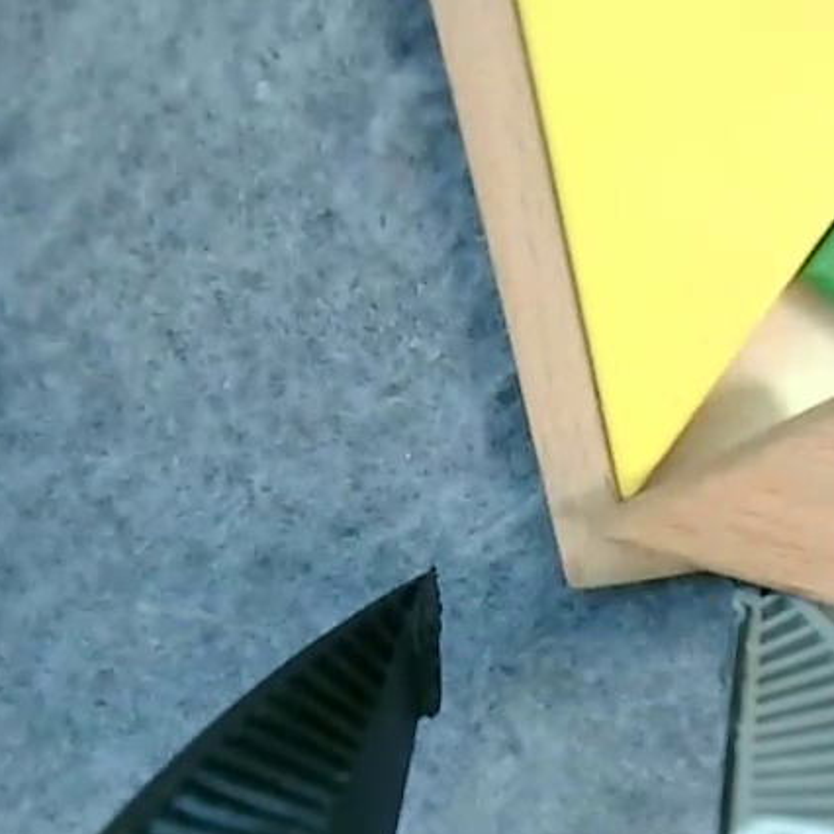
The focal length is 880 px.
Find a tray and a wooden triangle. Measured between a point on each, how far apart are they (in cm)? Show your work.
Tray: pixel (508, 294), depth ≈ 10.9 cm
Wooden triangle: pixel (805, 519), depth ≈ 10.4 cm
Offset in the image plane ≈ 4.4 cm
Depth offset = 10.9 - 10.4 = 0.5 cm
Straight-line distance = sqrt(offset in the image plane^2 + depth offset^2) = sqrt(4.4^2 + 0.5^2) = 4.4 cm
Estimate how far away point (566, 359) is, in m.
0.11
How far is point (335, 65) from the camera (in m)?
0.11
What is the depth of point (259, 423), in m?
0.13
